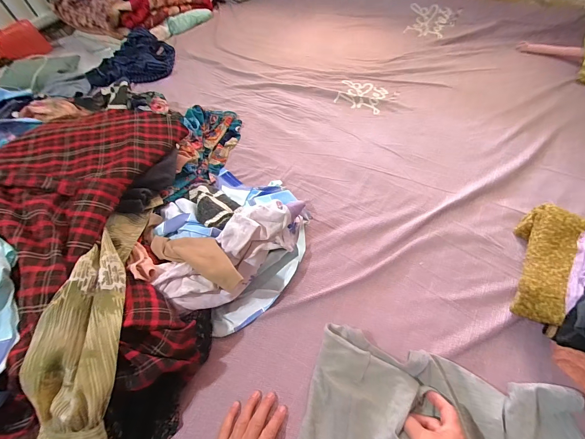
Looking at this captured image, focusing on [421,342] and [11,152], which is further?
[11,152]

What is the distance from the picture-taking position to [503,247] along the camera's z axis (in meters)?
0.584

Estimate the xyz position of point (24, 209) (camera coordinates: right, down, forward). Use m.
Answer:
(-0.474, -0.017, 0.499)

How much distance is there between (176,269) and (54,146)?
0.404 meters

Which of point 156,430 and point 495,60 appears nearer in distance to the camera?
point 156,430

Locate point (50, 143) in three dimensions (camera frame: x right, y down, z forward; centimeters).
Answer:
(-51.9, -16.2, 60.5)

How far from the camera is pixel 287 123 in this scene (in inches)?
34.62

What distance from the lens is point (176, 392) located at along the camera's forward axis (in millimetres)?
467

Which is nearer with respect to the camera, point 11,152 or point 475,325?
point 475,325

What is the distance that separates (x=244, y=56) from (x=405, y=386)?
1262 millimetres

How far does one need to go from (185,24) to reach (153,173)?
118.3cm

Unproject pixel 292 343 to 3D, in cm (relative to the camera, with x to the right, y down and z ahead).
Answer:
(0.1, 22.4, 50.7)

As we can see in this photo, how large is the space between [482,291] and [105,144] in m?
0.827

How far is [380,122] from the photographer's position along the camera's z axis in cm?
84.8

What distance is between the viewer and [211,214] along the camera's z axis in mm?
576

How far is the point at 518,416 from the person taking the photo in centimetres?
39.4

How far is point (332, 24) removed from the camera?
125.9 cm

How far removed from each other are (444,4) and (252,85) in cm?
89.5

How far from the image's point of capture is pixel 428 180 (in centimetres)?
69.8

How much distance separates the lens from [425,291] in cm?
54.6

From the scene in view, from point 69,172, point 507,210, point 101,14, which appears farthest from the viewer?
point 101,14

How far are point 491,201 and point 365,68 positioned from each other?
0.675m

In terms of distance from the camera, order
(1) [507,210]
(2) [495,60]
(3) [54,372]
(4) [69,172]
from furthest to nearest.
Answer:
1. (2) [495,60]
2. (1) [507,210]
3. (4) [69,172]
4. (3) [54,372]
